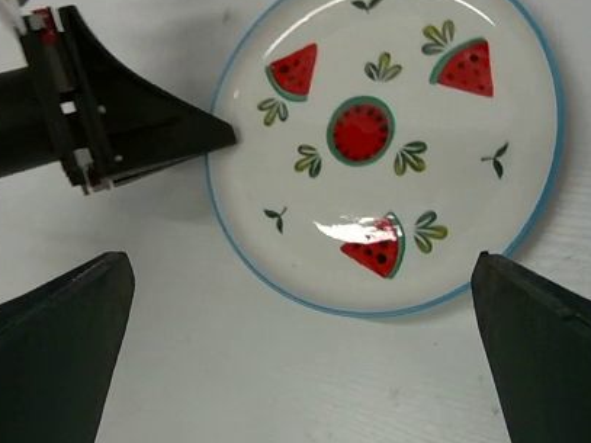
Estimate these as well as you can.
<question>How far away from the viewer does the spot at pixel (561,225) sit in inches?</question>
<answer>About 11.0 inches.</answer>
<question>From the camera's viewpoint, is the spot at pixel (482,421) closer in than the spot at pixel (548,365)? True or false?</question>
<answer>False</answer>
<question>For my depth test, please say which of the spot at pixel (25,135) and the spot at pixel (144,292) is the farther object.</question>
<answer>That would be the spot at pixel (144,292).</answer>
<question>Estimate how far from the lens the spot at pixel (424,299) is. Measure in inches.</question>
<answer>I'd say 12.0 inches.</answer>
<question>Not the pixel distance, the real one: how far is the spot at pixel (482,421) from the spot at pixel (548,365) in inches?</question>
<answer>Around 8.1 inches, point to point.</answer>
